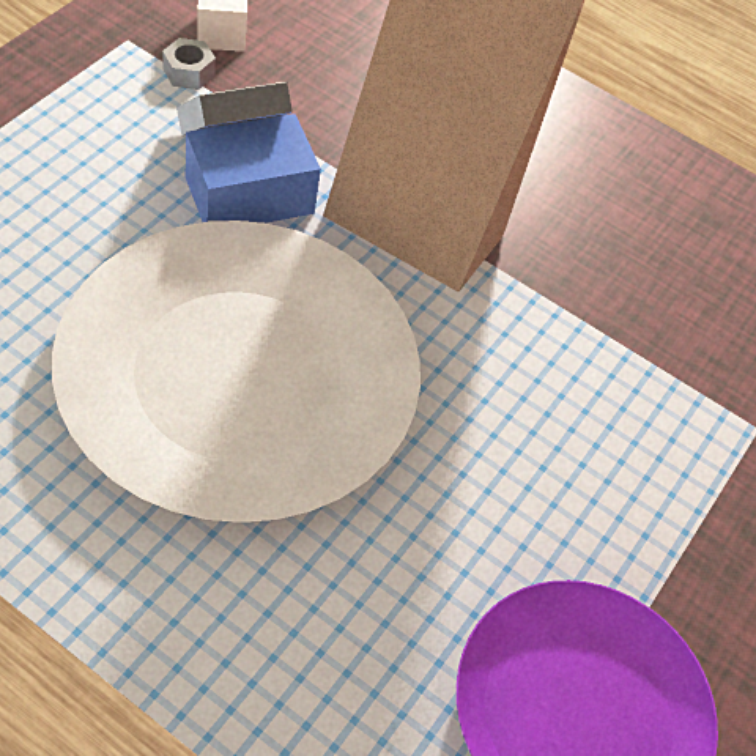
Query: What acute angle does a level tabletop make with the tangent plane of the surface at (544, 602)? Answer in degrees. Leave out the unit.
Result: 35
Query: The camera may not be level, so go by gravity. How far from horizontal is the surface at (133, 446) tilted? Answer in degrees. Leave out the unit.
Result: 19
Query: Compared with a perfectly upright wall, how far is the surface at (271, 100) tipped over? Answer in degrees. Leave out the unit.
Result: 47
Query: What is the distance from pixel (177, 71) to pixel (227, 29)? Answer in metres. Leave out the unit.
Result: 0.055
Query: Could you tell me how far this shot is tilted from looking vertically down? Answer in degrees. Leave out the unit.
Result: 36
